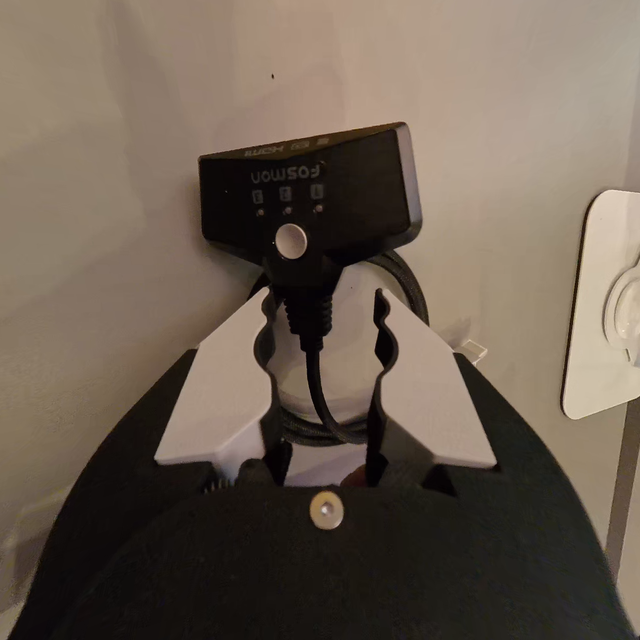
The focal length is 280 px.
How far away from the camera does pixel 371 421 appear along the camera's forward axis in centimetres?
8.1

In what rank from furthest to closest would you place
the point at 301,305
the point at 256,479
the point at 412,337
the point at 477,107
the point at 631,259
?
the point at 631,259, the point at 477,107, the point at 301,305, the point at 412,337, the point at 256,479

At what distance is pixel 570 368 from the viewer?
27.2 cm

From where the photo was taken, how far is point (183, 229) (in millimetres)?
142

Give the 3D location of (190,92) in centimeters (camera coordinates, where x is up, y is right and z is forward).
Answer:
(10.7, -6.1, 13.3)

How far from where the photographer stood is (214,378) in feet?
0.269

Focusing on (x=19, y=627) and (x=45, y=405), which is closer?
(x=19, y=627)

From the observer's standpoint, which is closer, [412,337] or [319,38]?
[412,337]

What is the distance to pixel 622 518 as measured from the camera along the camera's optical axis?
377mm

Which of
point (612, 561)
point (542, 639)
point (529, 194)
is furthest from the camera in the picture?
point (612, 561)

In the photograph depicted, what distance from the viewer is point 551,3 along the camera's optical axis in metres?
0.196

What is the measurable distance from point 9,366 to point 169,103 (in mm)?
138

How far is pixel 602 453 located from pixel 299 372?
40.4 centimetres

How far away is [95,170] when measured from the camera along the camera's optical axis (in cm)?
12.6

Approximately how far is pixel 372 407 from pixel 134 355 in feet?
0.410

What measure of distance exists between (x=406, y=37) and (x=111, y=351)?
0.788 ft

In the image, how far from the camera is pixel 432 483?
0.211 ft

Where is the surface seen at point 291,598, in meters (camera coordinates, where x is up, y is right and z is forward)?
(-0.040, -0.004, 0.040)

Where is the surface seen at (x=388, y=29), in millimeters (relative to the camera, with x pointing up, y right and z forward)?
(167, 40, 160)

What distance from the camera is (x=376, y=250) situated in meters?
0.111

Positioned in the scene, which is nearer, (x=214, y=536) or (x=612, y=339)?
(x=214, y=536)

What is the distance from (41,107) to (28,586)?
22.3cm

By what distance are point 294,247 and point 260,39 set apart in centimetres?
11.3
